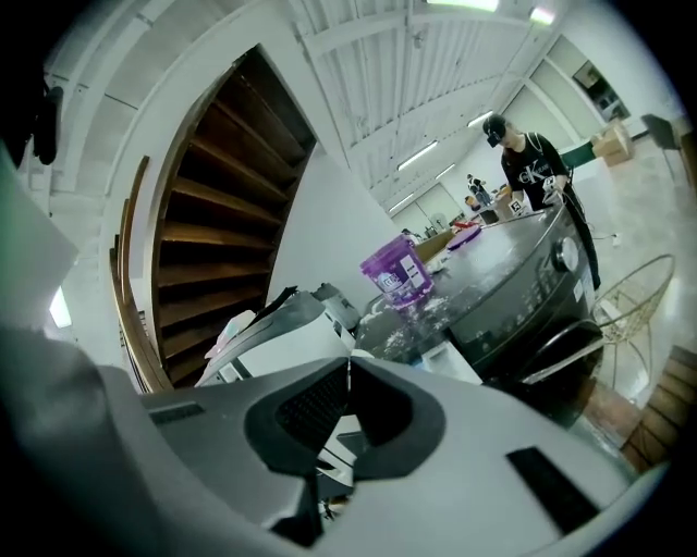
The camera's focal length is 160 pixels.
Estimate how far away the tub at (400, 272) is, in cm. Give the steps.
Actual size ~ 13.1 cm
Edge pixels: (380, 289), (419, 260)
Size in pixels = sqrt((419 - 380)**2 + (289 - 260)**2) = 49 px
Depth = focal length * actual size / size in pixels = 160 * 13.1 / 49 = 42.8 cm
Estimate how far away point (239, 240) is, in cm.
123.4
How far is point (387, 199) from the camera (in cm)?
461.1
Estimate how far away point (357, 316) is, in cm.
142.9
